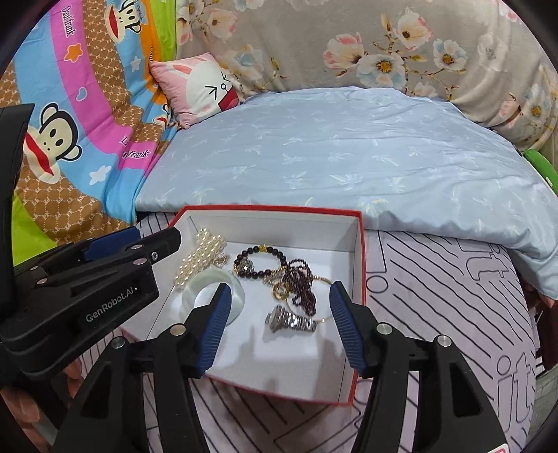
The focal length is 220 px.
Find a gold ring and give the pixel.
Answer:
(280, 291)

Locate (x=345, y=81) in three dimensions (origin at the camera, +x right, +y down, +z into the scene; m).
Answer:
(0.289, -0.674, 0.747)

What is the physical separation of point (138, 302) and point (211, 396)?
149 mm

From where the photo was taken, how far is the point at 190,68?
2.042ft

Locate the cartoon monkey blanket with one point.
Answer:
(52, 139)

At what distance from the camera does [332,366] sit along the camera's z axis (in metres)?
0.17

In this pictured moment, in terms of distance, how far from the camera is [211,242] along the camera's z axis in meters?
0.27

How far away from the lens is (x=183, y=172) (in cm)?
41.6

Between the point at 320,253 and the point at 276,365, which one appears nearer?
the point at 276,365

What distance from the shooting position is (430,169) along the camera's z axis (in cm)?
31.2

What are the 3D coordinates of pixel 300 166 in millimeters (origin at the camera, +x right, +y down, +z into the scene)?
(35, -117, 358)

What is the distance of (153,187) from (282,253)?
325 mm

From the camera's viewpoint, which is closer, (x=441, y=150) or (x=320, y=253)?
(x=320, y=253)

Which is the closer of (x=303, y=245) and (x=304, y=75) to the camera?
(x=303, y=245)

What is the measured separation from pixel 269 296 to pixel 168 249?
0.434 feet

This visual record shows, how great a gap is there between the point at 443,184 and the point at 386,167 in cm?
10.8

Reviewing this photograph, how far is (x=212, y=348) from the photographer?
0.08 m

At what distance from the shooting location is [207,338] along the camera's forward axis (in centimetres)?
7.5

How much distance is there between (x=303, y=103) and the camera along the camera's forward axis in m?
0.70
